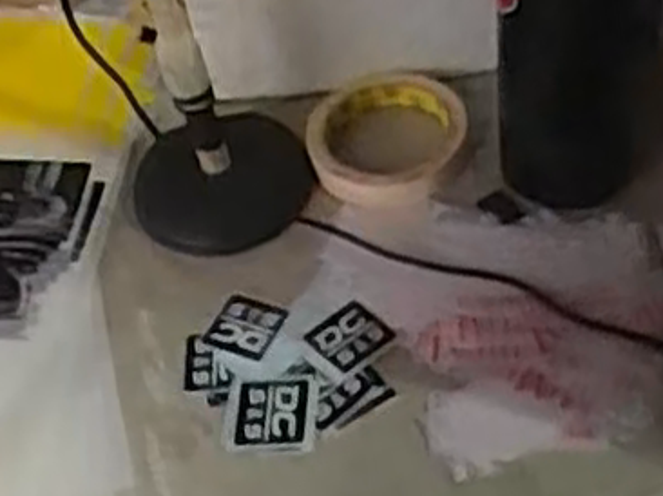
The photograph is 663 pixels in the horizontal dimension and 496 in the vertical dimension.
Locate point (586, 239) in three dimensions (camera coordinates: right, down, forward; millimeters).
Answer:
(145, -5, 714)

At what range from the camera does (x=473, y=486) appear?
62.6cm

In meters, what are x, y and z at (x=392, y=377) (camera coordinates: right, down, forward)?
(0.033, 0.070, 0.678)

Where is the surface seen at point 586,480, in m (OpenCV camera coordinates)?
(0.127, 0.116, 0.620)

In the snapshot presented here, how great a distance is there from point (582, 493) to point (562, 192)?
22.9cm

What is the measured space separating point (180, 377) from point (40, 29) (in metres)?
0.33

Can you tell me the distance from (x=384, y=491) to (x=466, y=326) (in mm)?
111

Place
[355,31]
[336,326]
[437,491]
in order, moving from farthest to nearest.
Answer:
[355,31] > [336,326] > [437,491]

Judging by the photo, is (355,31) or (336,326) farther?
(355,31)

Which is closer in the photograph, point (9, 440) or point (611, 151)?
point (9, 440)

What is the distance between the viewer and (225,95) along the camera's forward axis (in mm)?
837

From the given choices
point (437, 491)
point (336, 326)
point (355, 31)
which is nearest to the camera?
point (437, 491)

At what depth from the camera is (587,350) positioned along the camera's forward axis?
0.68 metres

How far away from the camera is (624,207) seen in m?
0.73

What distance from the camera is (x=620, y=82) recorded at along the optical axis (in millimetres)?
732

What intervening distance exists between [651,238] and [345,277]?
17.7 cm

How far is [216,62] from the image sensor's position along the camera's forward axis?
832 millimetres

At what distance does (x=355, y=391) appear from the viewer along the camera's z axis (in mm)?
676

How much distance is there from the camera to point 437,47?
2.589ft

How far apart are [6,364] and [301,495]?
0.19 m

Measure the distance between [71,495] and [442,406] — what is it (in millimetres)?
199

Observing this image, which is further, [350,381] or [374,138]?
[374,138]

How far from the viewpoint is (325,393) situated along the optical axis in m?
0.68
